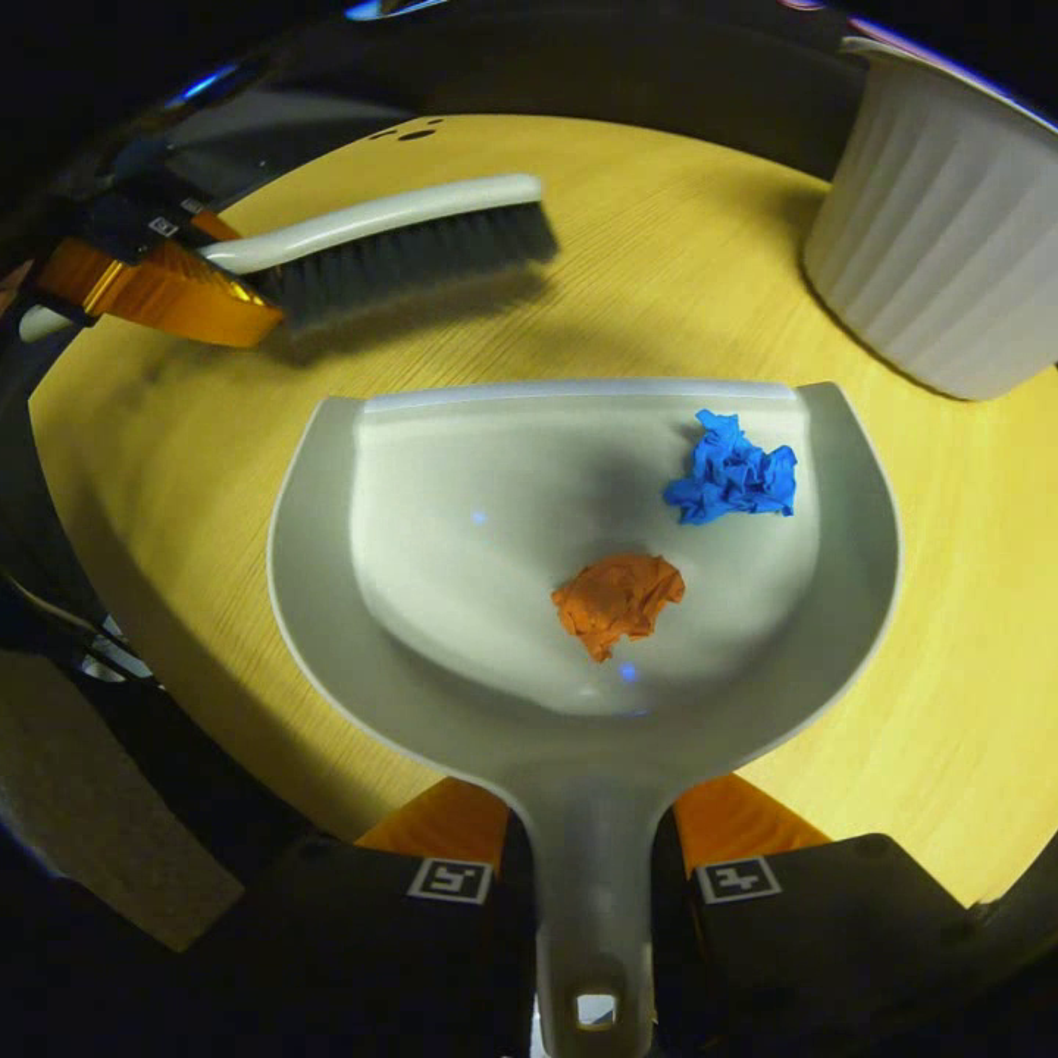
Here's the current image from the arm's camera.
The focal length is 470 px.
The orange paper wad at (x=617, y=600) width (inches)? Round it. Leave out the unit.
2
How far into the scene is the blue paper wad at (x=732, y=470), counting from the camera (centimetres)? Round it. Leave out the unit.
17
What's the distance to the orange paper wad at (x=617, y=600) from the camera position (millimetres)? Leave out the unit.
169
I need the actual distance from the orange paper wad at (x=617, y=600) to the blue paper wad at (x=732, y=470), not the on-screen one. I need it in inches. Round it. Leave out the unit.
3
